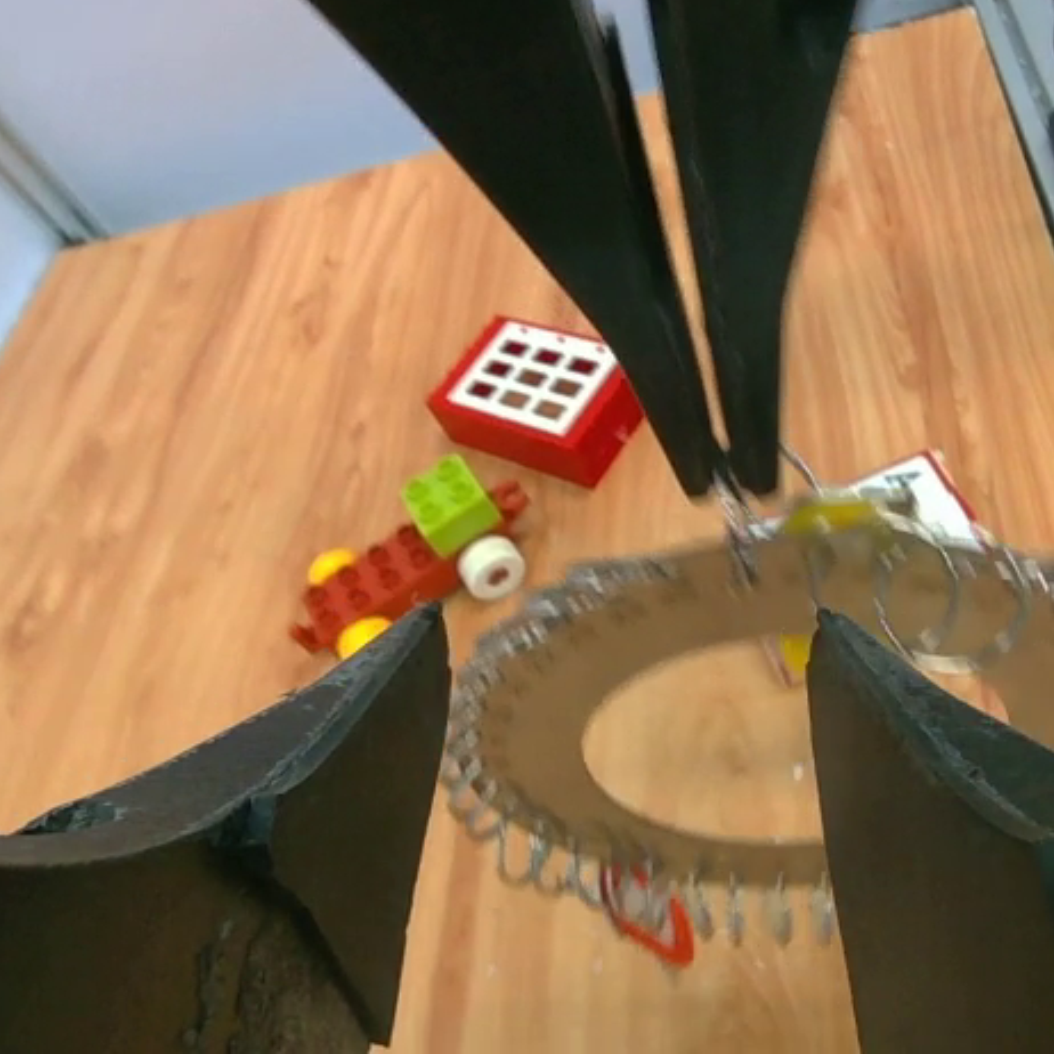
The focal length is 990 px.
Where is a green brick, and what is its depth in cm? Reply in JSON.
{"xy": [448, 505], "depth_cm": 42.5}
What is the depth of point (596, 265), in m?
0.111
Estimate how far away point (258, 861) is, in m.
0.072
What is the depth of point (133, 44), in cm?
71.3
